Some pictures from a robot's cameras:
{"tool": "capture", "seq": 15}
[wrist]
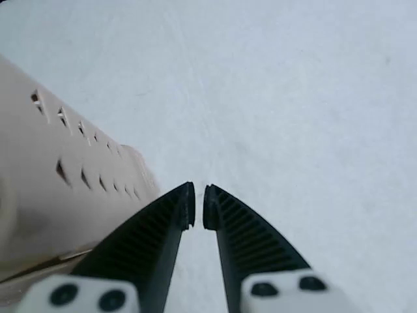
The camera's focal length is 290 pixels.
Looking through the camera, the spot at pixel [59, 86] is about 26.3 cm away.
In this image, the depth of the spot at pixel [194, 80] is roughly 25.1 cm.
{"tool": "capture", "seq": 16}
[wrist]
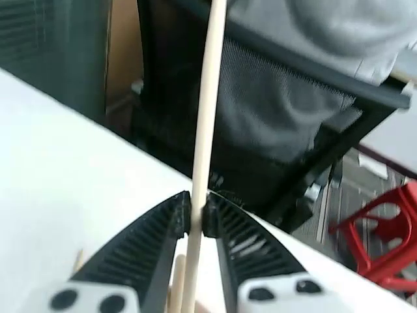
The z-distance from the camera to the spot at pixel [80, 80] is 98.5 cm.
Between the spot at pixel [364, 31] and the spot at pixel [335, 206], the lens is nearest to the spot at pixel [364, 31].
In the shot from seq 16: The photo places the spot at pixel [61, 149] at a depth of 37.5 cm.
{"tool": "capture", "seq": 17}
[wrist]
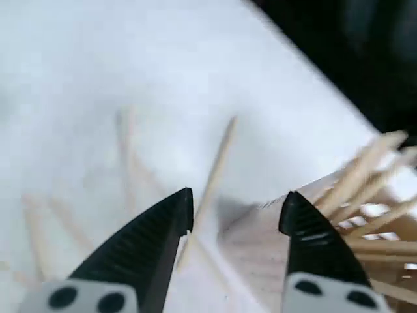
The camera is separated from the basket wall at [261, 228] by 21.6 cm.
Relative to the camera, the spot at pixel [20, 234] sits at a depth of 25.4 cm.
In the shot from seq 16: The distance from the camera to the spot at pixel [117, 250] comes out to 9.5 cm.
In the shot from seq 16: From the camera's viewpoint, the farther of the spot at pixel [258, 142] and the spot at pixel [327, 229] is the spot at pixel [327, 229].
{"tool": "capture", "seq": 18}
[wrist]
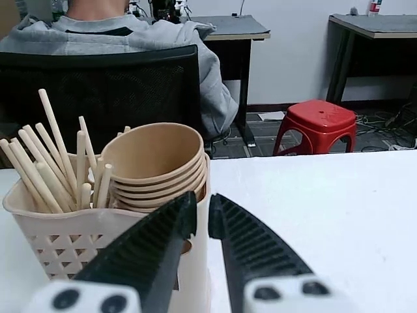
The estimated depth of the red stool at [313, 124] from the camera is 128.2 cm.
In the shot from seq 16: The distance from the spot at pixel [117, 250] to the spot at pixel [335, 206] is 156.9 cm.
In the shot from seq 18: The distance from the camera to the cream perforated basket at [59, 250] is 22.0 cm.
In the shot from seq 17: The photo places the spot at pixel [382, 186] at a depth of 17.9 cm.
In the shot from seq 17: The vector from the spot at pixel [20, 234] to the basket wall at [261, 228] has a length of 20.6 cm.
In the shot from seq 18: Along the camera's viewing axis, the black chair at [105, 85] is 57.9 cm out.
